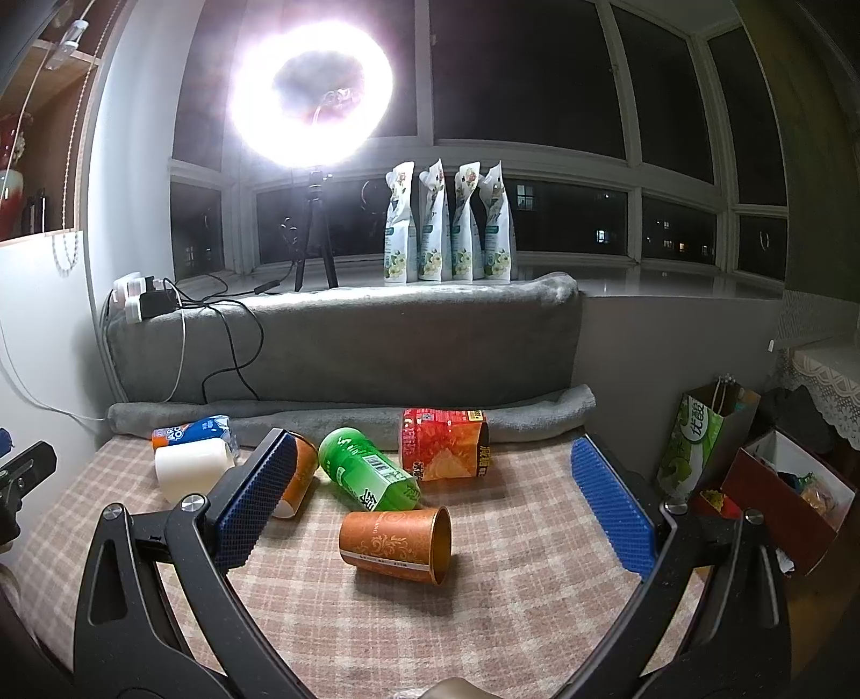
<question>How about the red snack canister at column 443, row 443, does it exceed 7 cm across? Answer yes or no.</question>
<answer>yes</answer>
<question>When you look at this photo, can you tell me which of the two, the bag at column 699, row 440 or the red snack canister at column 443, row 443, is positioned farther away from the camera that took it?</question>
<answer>the bag</answer>
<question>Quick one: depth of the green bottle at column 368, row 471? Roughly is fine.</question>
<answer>31 cm</answer>
